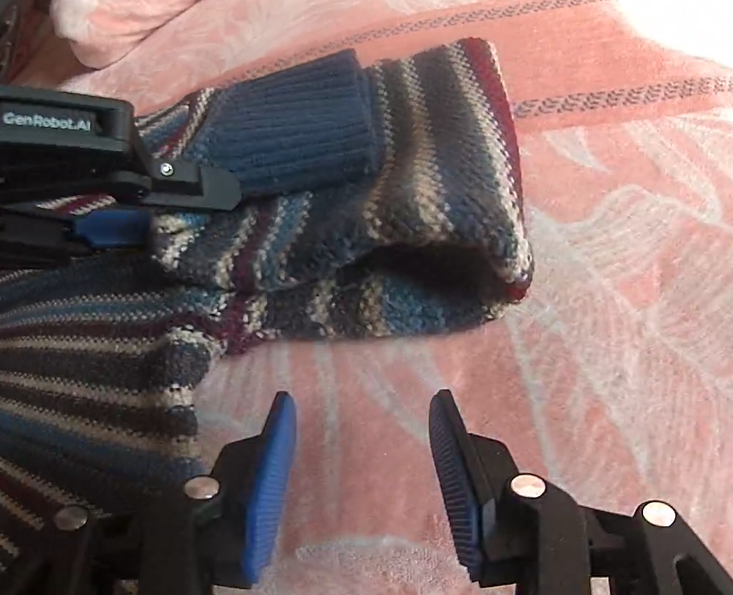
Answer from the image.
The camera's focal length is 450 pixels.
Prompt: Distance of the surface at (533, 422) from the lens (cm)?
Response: It's roughly 14.7 centimetres from the lens.

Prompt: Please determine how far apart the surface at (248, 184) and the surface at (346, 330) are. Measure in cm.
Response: Around 7.7 centimetres, point to point.

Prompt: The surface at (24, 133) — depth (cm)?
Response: 9.4 centimetres.

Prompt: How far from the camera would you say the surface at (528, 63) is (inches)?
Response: I'd estimate 9.0 inches.

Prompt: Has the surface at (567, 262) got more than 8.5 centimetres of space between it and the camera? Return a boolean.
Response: true

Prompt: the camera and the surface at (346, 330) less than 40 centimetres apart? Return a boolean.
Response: true

